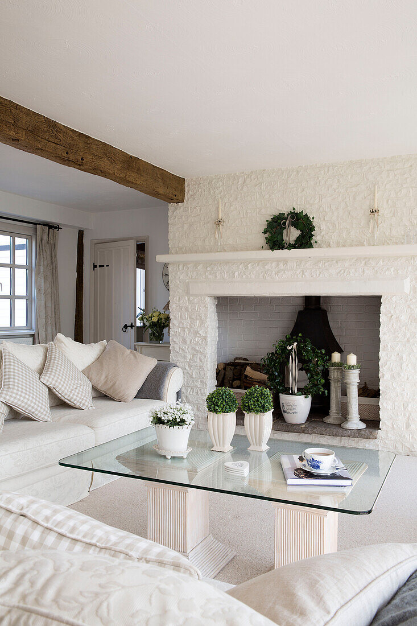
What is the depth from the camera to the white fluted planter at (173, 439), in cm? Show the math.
Edge pixels: (154, 427), (191, 427)
Actual size across the view ≈ 18.9 cm
Size in the image = 191 - 154 = 37 px
Focal length ≈ 500 px
Distance from the camera = focal length × actual size / size in the image = 500 × 18.9 / 37 = 255.4 cm
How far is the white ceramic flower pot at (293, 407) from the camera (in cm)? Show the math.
Edge pixels: (279, 403), (311, 403)
Actual size across the view ≈ 28.9 cm
Size in the image = 311 - 279 = 32 px
Distance from the camera = focal length × actual size / size in the image = 500 × 28.9 / 32 = 451.6 cm
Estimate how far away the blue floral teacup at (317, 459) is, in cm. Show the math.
Edge pixels: (303, 456), (334, 456)
Actual size across the view ≈ 14.2 cm
Size in the image = 334 - 303 = 31 px
Distance from the camera = focal length × actual size / size in the image = 500 × 14.2 / 31 = 229.0 cm
